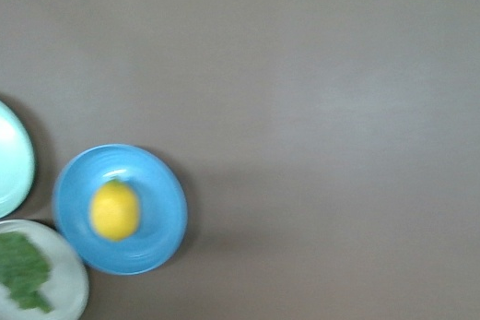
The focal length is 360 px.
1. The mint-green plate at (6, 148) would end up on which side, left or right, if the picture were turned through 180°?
right
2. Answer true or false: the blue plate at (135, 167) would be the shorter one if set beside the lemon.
false
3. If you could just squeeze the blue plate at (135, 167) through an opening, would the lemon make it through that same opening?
yes
